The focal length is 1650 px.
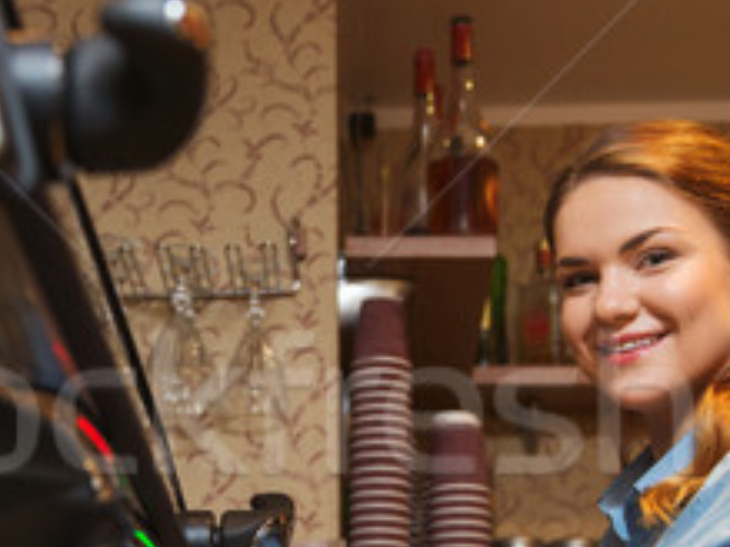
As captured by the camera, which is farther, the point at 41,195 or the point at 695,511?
the point at 695,511

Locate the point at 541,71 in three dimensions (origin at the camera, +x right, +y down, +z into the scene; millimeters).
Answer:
(340, -389, 3300)

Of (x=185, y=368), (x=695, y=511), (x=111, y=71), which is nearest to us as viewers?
(x=111, y=71)

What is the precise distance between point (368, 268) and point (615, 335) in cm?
111

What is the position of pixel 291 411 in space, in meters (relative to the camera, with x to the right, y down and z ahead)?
(-0.10, 0.20, 2.35)

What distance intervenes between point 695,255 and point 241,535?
43 cm

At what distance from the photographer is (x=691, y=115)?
3.47 m

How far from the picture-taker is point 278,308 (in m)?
2.39

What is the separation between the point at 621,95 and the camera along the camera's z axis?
342cm

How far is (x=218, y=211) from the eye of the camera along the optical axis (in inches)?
96.2

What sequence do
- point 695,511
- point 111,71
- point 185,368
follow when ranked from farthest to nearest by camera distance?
point 185,368, point 695,511, point 111,71

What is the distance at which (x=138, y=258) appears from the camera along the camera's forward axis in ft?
7.90

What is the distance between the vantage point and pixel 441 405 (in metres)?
2.98

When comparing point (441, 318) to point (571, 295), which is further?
point (441, 318)

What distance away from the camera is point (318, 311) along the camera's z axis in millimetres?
2373

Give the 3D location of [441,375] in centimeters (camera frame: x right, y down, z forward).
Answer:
(13, 18, 289)

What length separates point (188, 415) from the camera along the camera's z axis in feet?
7.65

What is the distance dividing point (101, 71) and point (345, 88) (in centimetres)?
287

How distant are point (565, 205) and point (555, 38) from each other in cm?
184

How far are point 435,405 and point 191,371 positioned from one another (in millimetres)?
757

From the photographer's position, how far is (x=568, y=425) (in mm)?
3233

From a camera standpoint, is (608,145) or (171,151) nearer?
(171,151)
